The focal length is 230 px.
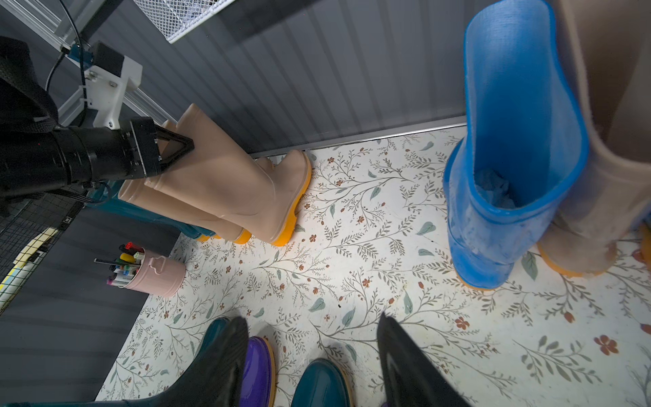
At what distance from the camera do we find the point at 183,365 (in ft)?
1.588

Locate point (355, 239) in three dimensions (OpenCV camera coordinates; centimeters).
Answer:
(7.6, 7.1, 43.6)

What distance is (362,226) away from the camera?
1.447 feet

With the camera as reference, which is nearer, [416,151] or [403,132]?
[416,151]

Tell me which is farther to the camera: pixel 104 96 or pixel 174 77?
pixel 174 77

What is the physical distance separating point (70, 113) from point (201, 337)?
0.607m

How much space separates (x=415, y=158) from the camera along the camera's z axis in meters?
0.458

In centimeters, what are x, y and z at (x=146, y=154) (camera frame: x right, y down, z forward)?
(-19.9, -4.9, 27.1)

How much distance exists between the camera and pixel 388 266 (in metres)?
0.385

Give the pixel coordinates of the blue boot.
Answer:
(510, 140)

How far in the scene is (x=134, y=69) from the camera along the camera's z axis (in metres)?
0.289

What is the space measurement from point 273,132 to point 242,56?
0.214m

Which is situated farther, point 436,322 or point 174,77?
point 174,77

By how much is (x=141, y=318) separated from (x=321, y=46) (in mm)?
776

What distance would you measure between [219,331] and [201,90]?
0.552 meters

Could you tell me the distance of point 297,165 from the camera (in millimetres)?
561

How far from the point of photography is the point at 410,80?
1.454 feet

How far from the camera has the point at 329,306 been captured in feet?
1.307
